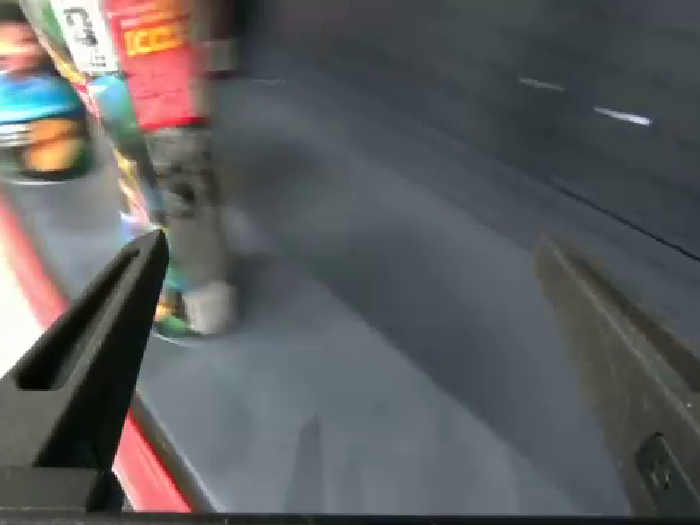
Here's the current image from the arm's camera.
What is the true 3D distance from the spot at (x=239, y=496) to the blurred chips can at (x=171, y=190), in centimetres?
Roughly 15.9 centimetres.
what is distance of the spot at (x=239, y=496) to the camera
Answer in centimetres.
Roughly 24.0 centimetres.
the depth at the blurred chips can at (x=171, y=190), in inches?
Roughly 8.7 inches.
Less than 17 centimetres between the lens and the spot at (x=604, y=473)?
No.
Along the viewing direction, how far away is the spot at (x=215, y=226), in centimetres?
Roughly 25.1 centimetres.
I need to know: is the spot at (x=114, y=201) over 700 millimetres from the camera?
No.
